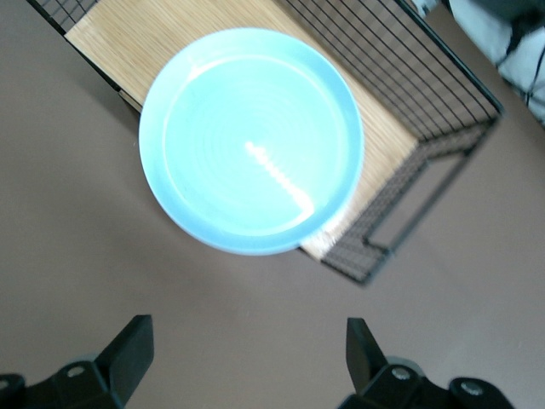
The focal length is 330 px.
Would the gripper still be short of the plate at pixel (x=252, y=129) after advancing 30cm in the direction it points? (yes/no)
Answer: no
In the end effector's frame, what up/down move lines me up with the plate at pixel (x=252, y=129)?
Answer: up: 11.1cm
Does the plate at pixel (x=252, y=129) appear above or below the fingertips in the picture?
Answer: above
